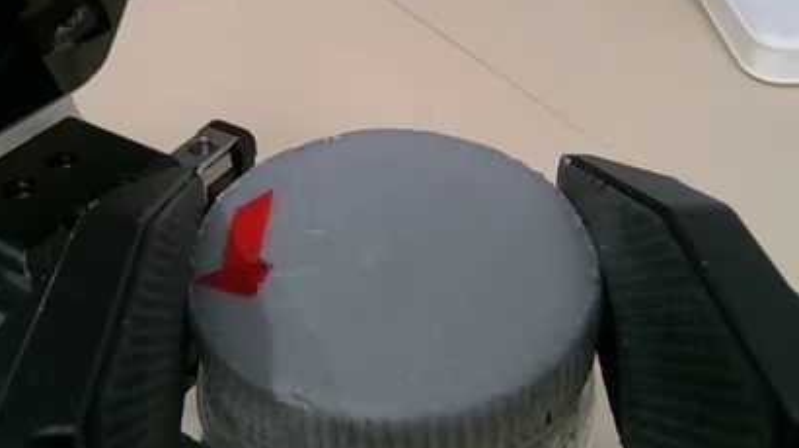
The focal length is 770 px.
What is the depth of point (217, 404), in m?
0.086
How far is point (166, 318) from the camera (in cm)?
8.0
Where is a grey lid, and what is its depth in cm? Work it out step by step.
Location: (392, 271)
Edge pixels: (191, 304), (597, 304)
Size in the image = 597 - 191 = 406 px
True size ≈ 4.5 cm
Distance from the camera = focal length × true size / size in the image = 770 × 4.5 / 406 = 8.5 cm
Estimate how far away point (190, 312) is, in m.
0.087
